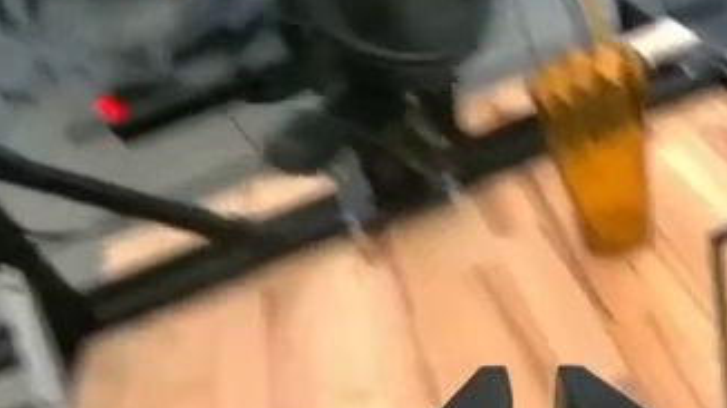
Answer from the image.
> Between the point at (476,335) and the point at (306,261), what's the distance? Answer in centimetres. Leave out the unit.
23.1
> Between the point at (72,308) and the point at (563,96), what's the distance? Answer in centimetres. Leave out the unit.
52.0
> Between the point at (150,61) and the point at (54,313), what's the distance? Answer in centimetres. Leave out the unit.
57.8
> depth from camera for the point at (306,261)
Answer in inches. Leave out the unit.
29.2
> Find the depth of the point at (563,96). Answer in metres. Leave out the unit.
0.541
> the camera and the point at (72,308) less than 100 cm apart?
Yes
